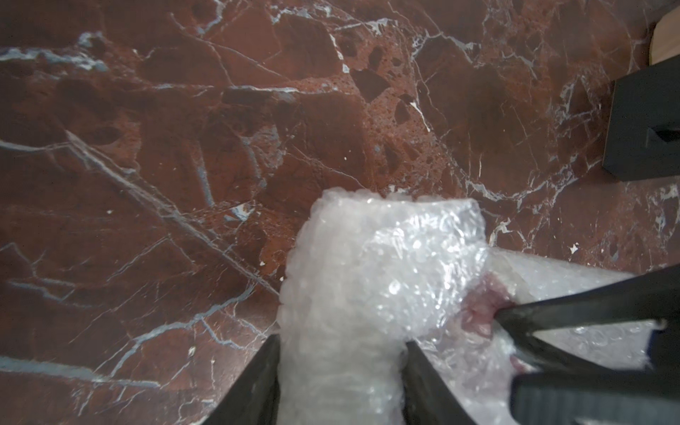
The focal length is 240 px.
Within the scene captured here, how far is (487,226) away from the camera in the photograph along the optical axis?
21.3 cm

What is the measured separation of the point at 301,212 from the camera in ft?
0.523

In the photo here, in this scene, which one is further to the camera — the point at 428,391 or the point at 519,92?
the point at 519,92

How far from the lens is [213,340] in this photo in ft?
0.456

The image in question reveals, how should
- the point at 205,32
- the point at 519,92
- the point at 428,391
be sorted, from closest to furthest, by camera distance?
the point at 428,391
the point at 205,32
the point at 519,92

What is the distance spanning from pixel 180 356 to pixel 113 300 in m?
0.044

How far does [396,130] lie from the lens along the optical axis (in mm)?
187

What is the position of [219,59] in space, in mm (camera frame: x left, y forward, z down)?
(73, 147, -88)

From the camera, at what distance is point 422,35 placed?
0.651 ft

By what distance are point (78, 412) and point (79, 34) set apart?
0.181 metres

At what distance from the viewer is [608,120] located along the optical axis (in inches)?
11.20

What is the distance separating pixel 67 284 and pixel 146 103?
9.6cm

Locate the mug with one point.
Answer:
(479,313)

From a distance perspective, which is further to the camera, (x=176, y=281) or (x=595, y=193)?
(x=595, y=193)

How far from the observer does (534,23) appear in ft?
0.810

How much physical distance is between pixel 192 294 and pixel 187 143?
82mm

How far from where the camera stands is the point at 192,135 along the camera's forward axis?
140mm

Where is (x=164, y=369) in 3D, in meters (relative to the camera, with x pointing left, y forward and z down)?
(0.096, 0.131, 0.081)
